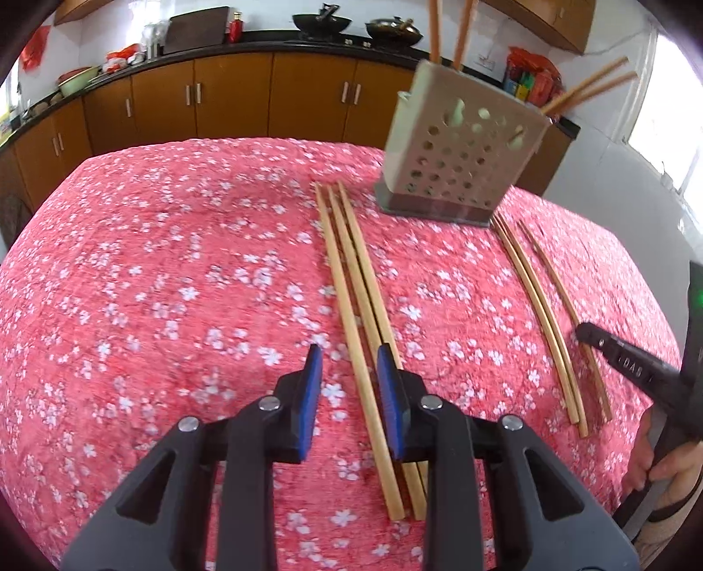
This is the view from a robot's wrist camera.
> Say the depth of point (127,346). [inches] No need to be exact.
4
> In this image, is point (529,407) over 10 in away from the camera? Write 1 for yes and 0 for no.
0
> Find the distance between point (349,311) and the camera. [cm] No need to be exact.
15
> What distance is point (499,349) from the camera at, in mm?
159
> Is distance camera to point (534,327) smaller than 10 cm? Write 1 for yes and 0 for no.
0
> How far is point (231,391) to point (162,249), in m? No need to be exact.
0.12
